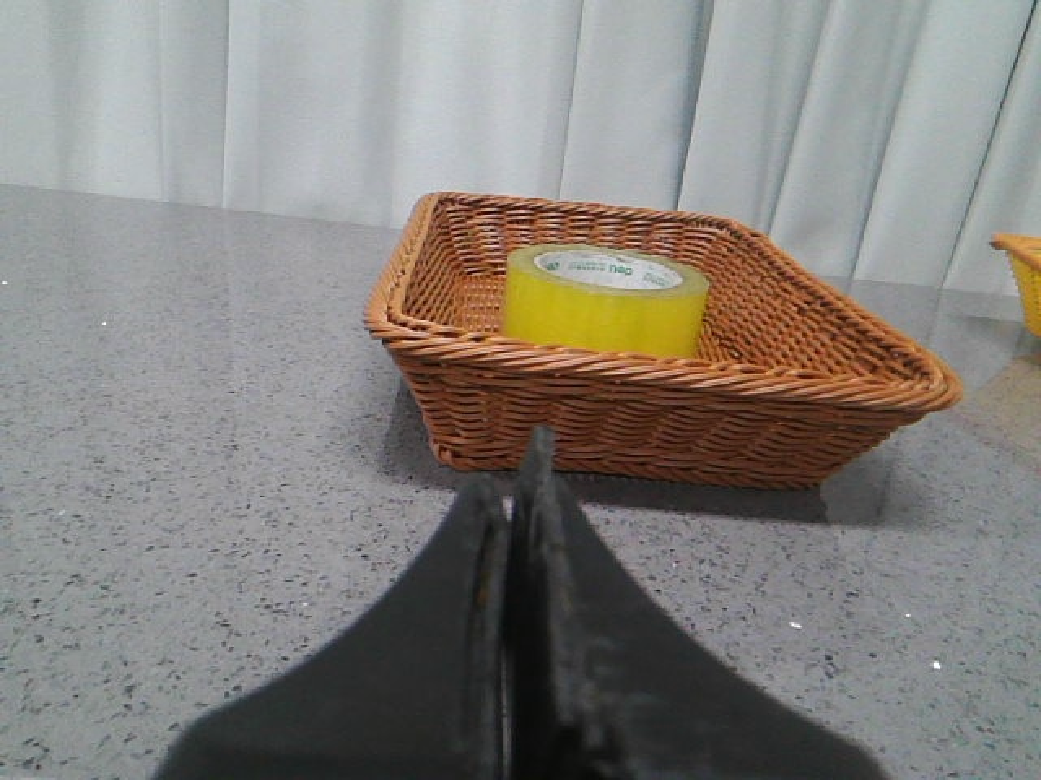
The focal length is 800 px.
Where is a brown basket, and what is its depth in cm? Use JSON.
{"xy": [801, 381], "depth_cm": 30.1}
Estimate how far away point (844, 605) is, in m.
0.28
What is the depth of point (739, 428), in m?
0.32
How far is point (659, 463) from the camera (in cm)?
33.8
